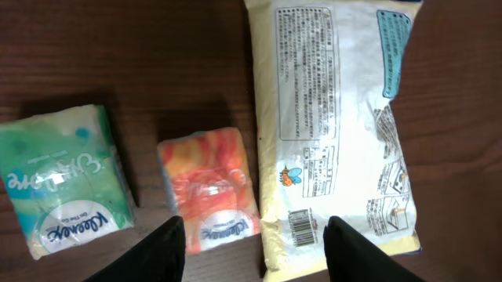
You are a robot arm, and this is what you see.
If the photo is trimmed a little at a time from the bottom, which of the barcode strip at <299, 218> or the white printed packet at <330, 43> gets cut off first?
The barcode strip
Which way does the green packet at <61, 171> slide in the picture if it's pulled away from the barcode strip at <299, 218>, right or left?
Left
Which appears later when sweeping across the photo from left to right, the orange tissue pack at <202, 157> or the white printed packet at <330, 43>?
The white printed packet
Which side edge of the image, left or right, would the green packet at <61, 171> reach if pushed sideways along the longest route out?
Right
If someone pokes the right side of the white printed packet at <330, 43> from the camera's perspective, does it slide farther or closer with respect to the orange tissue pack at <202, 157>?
Closer
